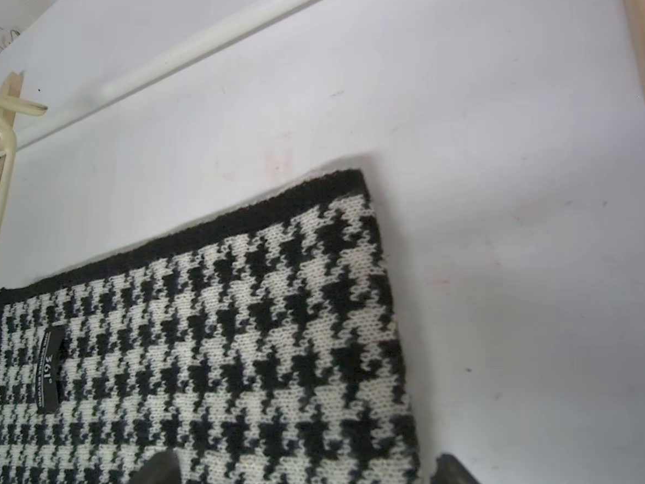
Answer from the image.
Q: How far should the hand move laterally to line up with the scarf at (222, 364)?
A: 39mm left
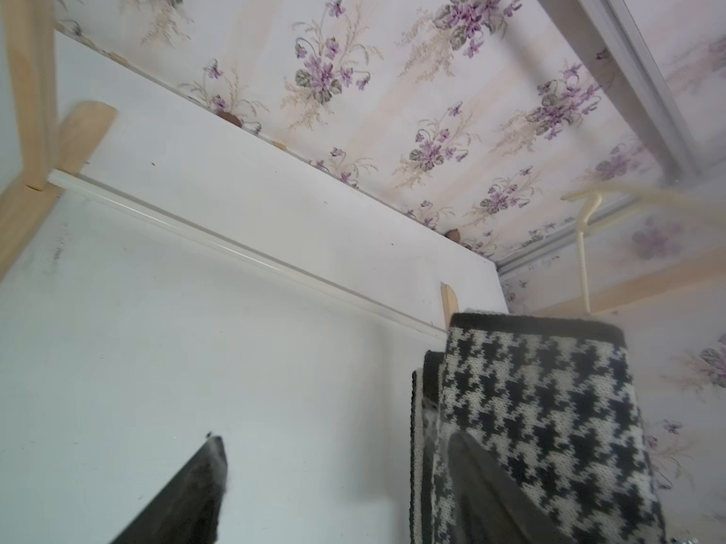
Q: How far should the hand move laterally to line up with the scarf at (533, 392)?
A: 142mm right
